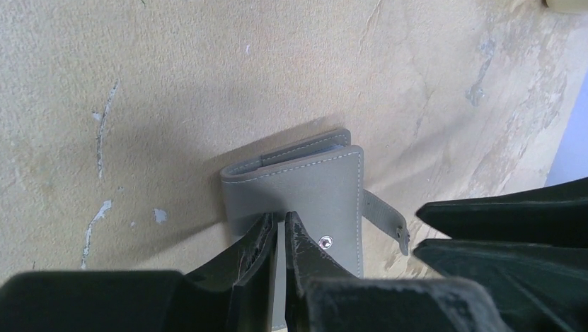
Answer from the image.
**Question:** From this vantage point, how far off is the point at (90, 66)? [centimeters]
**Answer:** 10.0 cm

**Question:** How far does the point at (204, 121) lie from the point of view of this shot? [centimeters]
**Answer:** 13.0 cm

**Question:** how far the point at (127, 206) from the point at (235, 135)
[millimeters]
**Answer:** 54 mm

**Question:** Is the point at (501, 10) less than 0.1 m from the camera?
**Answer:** No

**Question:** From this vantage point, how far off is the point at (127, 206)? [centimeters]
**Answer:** 12.2 cm

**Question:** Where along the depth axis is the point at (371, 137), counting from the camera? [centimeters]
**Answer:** 19.9 cm

